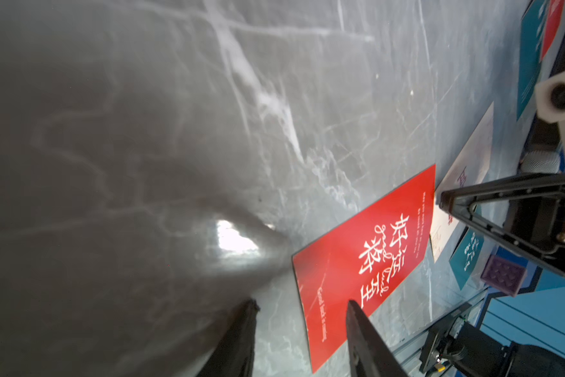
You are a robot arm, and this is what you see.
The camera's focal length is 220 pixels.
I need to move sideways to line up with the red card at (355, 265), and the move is 3 cm to the right.
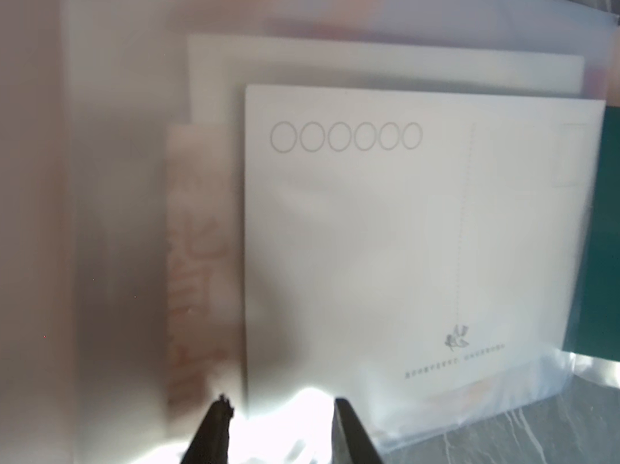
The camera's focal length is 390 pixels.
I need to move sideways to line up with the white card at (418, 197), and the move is 4 cm to the right.
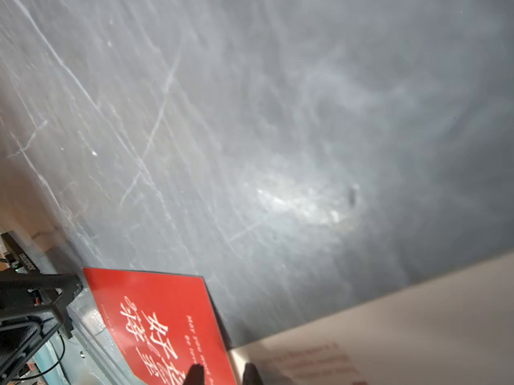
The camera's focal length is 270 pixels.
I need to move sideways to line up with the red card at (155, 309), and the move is 3 cm to the left.
